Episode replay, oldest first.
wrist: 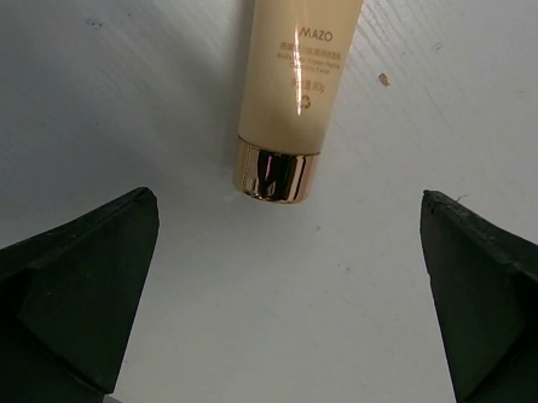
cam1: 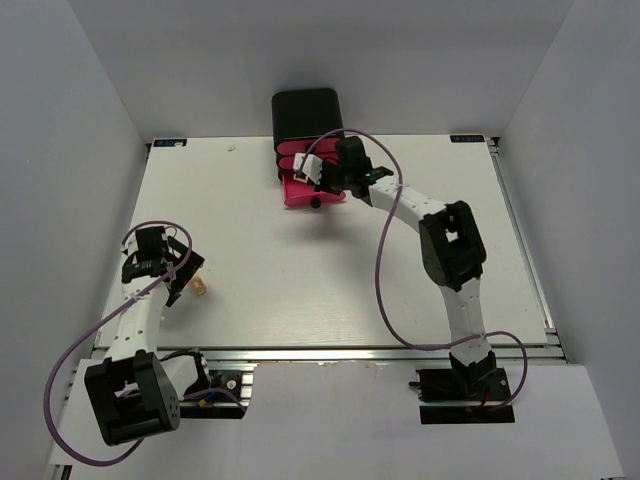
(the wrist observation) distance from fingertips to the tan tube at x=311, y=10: 7 centimetres
